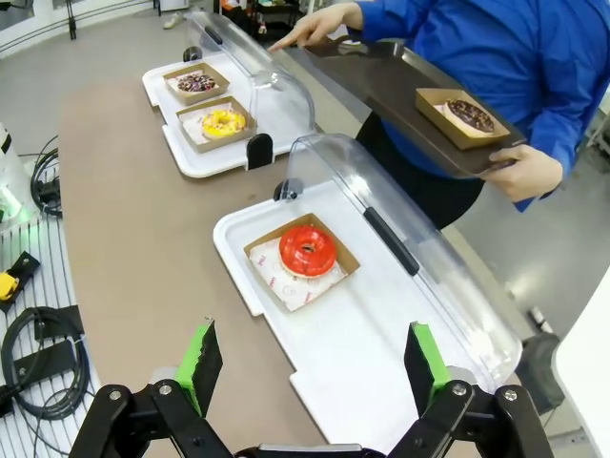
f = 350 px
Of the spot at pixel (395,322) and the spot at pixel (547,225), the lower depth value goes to the spot at pixel (395,322).
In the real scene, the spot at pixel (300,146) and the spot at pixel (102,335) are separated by 40.8 centimetres, point to point.
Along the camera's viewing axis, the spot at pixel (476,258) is 180.9 centimetres out.
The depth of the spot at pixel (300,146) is 48.0 centimetres.
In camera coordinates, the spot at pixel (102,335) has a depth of 44.2 centimetres.
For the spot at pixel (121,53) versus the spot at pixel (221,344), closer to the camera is the spot at pixel (221,344).
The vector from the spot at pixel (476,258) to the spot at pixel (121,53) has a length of 322.4 centimetres.
